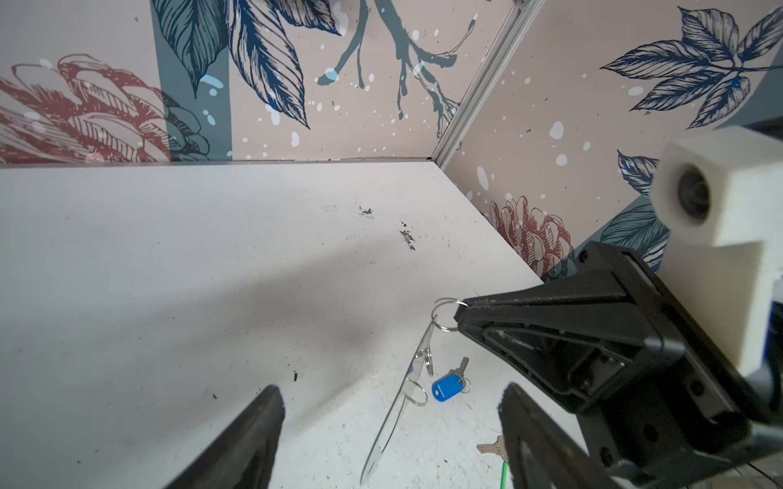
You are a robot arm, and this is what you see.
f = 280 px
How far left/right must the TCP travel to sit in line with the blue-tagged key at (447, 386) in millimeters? To line the gripper up with the blue-tagged key at (447, 386), it needs to move 75 mm right.
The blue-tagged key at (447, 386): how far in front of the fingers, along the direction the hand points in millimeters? Moving straight along its axis, the tool tip reaches the level of the blue-tagged key at (447, 386) after 177 mm.
